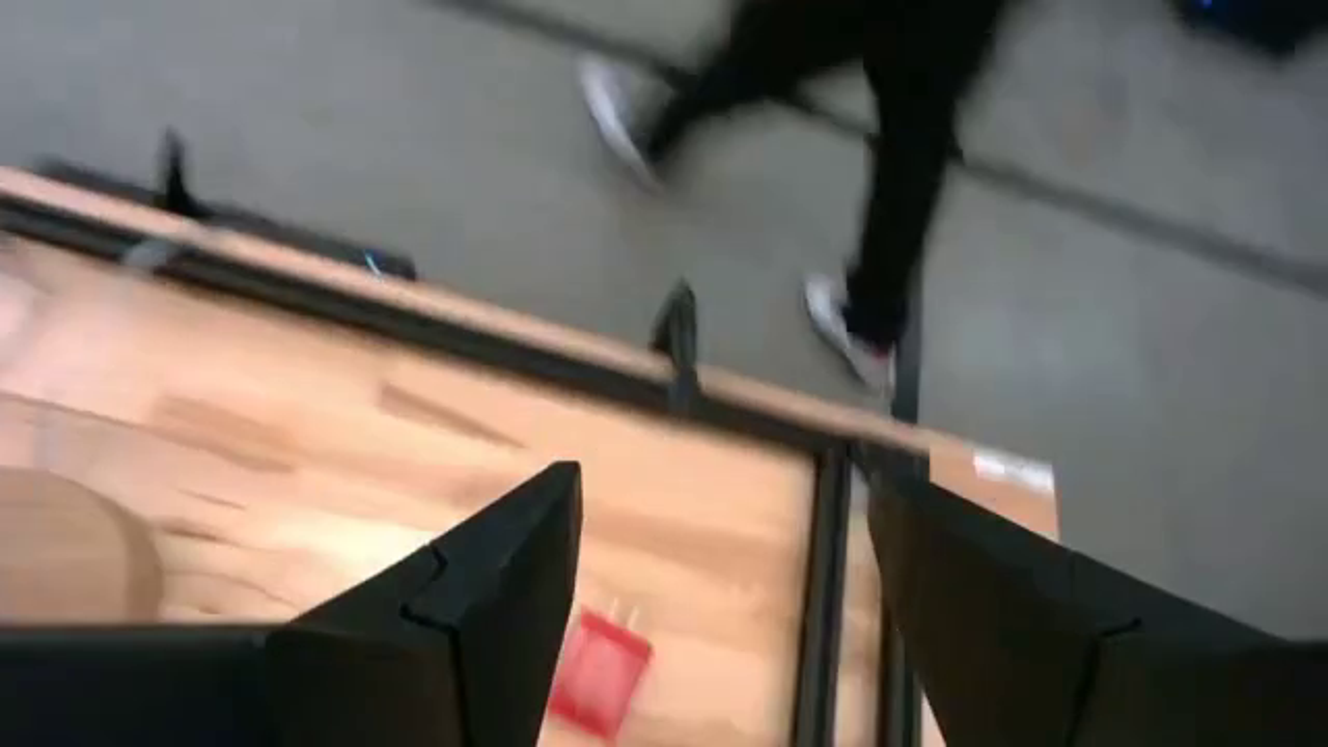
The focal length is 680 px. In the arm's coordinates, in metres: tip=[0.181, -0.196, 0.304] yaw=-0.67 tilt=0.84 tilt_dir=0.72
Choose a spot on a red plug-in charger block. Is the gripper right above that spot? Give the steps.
Red plug-in charger block: at (606, 652)
Going straight down, the gripper lands at: (570, 651)
Error right in the image ≈ 0.020 m
Error up in the image ≈ -0.002 m
Image right, in the arm's axes = (cos(yaw), sin(yaw)) = (cos(-0.67), sin(-0.67)) = (0.784, -0.621)
Image up, in the arm's axes = (-sin(yaw), cos(yaw)) = (0.621, 0.784)
Move = error right * image right + error up * image up = 0.020 * (0.784, -0.621) + (-0.002) * (0.621, 0.784) = (0.014, -0.014) m
Target = tip + move = (0.181, -0.196) + (0.014, -0.014) = (0.195, -0.210) m
Distance to move = sqrt(0.014^2 + (-0.014)^2) = 0.01980 m
Lined up (within 0.02 m)? 0.01980 < 0.02, so yes
